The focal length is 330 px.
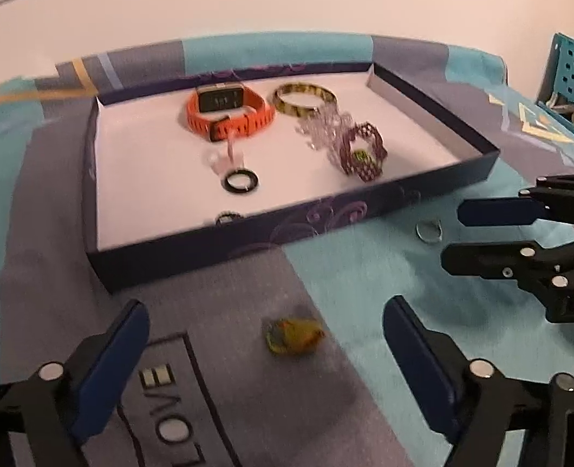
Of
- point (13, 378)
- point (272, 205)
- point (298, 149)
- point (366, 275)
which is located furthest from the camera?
point (298, 149)

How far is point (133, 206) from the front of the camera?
18.8 cm

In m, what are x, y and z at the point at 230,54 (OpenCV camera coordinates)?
(-0.060, -0.197, 0.328)

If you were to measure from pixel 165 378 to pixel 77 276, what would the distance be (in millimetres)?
75

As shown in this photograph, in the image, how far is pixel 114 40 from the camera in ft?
0.910

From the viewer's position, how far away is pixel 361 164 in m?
0.231

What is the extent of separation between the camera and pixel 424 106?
0.291 metres

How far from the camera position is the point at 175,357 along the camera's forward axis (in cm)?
13.4

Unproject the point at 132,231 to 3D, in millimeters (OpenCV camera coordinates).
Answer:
(-88, -1, 176)

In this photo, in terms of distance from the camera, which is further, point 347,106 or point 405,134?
point 347,106

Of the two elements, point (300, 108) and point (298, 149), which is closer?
point (298, 149)

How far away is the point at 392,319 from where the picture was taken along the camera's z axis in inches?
4.15

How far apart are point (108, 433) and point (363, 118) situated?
0.302 metres

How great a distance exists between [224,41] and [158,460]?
37.4 centimetres

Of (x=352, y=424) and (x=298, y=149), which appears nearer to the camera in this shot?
(x=352, y=424)

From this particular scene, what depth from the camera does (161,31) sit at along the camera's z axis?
11.54 inches

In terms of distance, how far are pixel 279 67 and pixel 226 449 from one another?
30.6cm

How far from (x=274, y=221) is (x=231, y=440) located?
0.102m

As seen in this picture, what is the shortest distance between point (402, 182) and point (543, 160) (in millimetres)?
258

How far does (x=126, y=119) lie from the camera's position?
0.255 m

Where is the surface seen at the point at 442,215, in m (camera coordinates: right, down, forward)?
(0.108, -0.011, 0.214)

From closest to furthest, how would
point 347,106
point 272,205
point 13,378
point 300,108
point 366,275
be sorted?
1. point 13,378
2. point 366,275
3. point 272,205
4. point 300,108
5. point 347,106

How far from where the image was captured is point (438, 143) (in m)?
0.280
